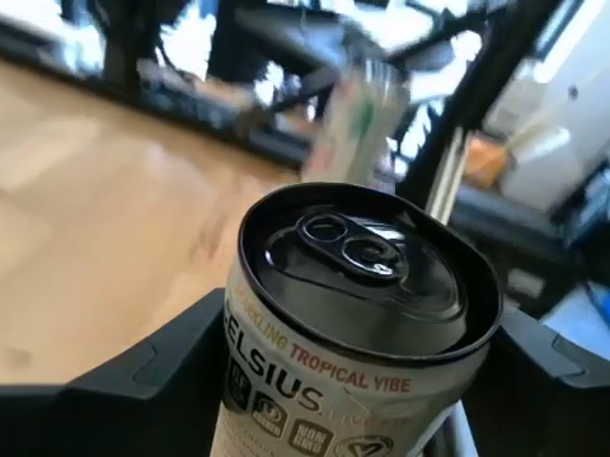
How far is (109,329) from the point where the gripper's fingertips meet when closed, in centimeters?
19.9

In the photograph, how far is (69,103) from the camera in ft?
1.47

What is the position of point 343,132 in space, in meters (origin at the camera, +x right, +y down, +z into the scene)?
(0.029, -0.074, 0.321)

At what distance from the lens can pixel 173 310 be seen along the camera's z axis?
283 millimetres

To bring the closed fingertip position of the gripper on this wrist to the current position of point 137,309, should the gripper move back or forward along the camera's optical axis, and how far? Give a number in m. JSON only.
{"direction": "forward", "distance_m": 0.164}

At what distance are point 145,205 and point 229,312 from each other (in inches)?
12.17

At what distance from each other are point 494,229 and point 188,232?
0.37m

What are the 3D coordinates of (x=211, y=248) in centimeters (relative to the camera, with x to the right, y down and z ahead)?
(-8.0, 1.7, 34.7)

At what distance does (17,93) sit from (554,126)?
3160 mm

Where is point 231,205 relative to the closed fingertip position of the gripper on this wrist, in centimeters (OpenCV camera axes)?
(-7.8, -4.3, 29.6)

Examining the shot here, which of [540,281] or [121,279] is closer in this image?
[121,279]

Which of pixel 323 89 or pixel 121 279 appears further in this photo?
pixel 323 89

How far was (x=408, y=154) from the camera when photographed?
0.48 m

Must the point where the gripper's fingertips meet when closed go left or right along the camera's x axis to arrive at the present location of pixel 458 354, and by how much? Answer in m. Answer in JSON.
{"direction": "right", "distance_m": 0.020}

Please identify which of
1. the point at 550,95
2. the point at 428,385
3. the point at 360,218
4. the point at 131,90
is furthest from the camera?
the point at 550,95

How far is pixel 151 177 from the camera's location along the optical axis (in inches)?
15.55

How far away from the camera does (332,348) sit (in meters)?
0.06

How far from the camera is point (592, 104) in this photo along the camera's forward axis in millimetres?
2744

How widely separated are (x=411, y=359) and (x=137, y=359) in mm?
44

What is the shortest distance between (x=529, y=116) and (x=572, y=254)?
2694 millimetres

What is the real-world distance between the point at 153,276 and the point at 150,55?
27.5cm

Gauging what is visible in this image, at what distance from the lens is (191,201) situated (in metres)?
0.39

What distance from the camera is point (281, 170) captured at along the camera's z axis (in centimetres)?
48.1

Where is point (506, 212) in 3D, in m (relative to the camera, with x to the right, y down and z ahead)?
(0.268, -0.021, 0.560)

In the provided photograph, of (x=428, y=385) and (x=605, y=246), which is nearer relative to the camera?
(x=428, y=385)

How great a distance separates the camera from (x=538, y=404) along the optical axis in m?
0.06

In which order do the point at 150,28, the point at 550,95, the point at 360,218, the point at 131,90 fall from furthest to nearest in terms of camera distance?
the point at 550,95 → the point at 131,90 → the point at 150,28 → the point at 360,218
